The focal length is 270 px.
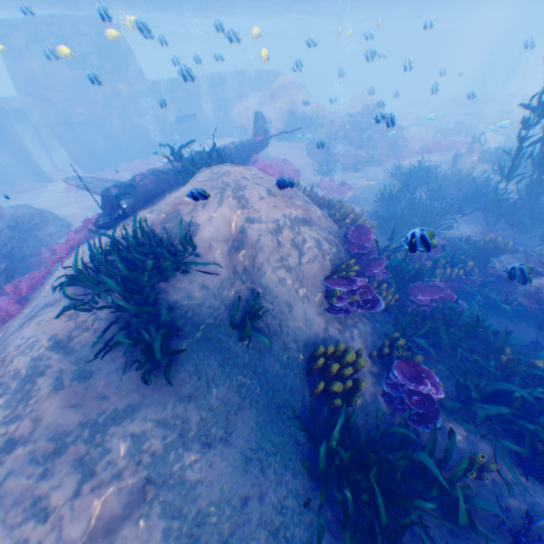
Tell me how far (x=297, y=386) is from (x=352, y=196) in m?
12.3

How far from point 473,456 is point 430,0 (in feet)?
173

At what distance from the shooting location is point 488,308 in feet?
25.2

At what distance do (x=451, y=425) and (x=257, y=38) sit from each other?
20886mm

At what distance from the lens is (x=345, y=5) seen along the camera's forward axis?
34.6 meters

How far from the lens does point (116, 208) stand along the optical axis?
823 centimetres

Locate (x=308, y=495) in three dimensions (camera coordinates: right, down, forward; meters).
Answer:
(0.58, 3.48, 4.25)

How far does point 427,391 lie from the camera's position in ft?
16.5

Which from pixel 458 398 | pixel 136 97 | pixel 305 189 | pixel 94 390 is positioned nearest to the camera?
pixel 94 390

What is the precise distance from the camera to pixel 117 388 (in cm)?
463

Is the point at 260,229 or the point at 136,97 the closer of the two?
the point at 260,229

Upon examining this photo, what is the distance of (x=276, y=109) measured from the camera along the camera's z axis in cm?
2344

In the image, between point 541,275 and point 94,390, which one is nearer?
point 94,390

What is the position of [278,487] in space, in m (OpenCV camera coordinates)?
(0.10, 3.37, 4.25)

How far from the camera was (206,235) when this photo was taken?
20.2 ft

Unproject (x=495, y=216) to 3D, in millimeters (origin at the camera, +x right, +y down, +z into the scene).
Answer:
(8594, -2144, 10477)

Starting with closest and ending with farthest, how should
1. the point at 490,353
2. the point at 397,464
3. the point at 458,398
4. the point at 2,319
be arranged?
the point at 397,464
the point at 458,398
the point at 490,353
the point at 2,319

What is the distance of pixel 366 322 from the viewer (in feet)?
22.4

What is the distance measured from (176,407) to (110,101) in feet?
93.4

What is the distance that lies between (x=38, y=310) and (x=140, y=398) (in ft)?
11.4

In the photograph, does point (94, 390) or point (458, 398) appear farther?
point (458, 398)

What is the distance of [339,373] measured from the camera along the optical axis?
515 cm

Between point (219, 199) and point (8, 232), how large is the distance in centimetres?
1020
